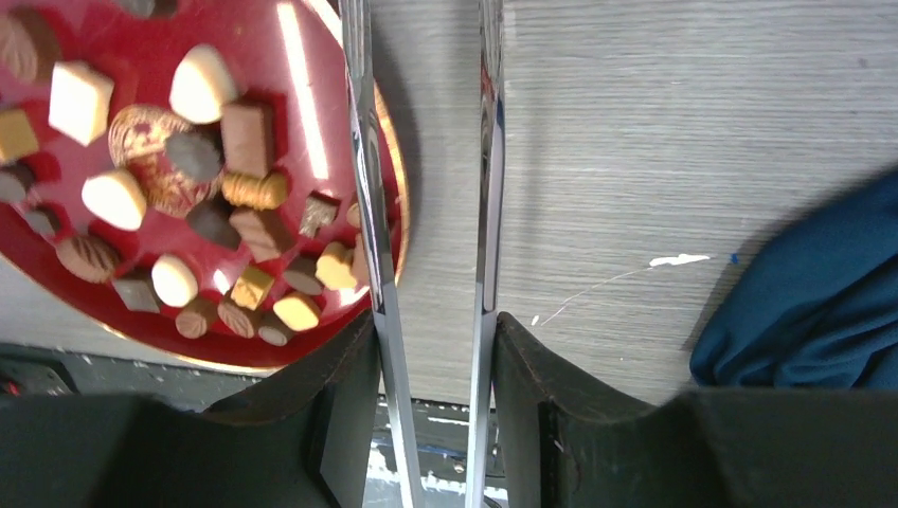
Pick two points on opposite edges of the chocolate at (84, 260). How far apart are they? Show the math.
Real size ≈ 2.8 cm
Opposite edges: (77, 275), (96, 237)
Size in pixels = sqrt((96 - 77)^2 + (275 - 237)^2) = 42 px
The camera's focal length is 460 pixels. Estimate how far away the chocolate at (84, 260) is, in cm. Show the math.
Depth = focal length * real size / size in pixels = 460 * 2.8 / 42 = 30.7 cm
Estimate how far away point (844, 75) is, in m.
0.183
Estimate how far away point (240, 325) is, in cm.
31.7
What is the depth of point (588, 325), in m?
0.285
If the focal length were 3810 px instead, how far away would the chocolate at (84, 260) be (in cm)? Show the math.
Depth = focal length * real size / size in pixels = 3810 * 2.8 / 42 = 254.0 cm
